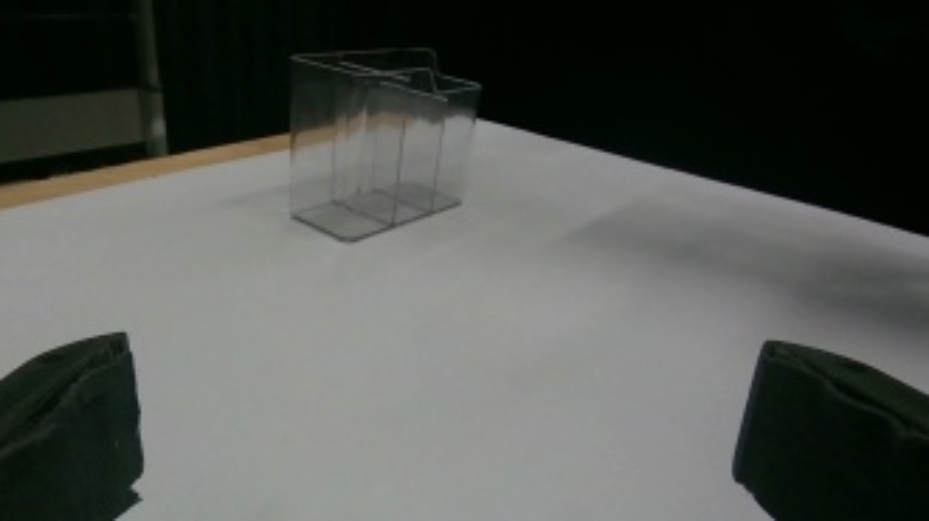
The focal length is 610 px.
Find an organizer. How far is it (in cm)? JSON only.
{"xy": [381, 116], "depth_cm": 37.0}
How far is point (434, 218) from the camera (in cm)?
44.1
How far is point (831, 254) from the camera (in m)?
0.447
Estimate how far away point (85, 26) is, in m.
1.877
